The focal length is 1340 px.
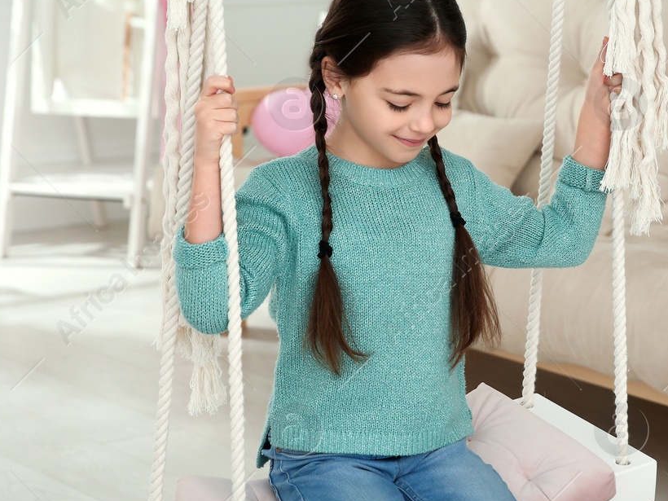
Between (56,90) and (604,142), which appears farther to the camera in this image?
(56,90)

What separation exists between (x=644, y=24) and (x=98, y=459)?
1667mm

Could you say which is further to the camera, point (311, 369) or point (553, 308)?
point (553, 308)

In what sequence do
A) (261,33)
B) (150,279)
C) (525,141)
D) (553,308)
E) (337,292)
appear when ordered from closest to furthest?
(337,292)
(553,308)
(525,141)
(150,279)
(261,33)

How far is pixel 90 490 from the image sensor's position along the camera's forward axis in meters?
2.58

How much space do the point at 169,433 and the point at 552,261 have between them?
4.99 feet

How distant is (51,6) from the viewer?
4.54 metres

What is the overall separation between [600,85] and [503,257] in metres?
0.22

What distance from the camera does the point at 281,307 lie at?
143 cm

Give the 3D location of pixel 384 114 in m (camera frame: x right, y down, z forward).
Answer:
(0.05, -0.14, 1.38)

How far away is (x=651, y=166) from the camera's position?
1461 millimetres

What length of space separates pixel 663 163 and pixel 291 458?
1768 millimetres

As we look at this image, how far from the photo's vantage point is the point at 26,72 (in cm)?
470

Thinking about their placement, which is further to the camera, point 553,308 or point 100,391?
point 100,391

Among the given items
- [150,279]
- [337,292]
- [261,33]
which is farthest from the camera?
[261,33]

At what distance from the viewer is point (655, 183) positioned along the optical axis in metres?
1.47

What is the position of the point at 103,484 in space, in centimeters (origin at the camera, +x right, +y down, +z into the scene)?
(-44, 45, 261)

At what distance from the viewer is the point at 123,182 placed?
4445mm

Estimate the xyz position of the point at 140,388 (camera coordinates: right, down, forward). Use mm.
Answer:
(-449, 324, 3169)

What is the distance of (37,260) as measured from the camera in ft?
14.7

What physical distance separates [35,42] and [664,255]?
107 inches

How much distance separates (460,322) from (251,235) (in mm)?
242

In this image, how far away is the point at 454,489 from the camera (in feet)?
4.54
